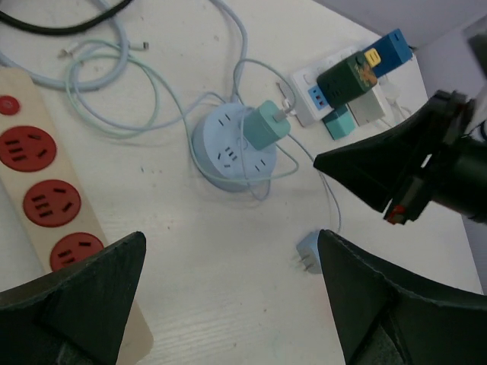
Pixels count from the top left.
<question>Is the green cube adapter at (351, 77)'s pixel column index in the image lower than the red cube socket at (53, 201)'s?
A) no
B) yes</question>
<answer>A) no</answer>
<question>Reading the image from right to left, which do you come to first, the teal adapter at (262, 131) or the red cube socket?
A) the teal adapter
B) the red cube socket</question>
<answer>A) the teal adapter</answer>
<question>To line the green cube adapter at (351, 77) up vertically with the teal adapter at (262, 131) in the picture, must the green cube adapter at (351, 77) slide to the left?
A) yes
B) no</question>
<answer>A) yes</answer>
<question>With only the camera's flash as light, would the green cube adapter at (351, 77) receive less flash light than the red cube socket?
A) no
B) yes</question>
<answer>B) yes</answer>
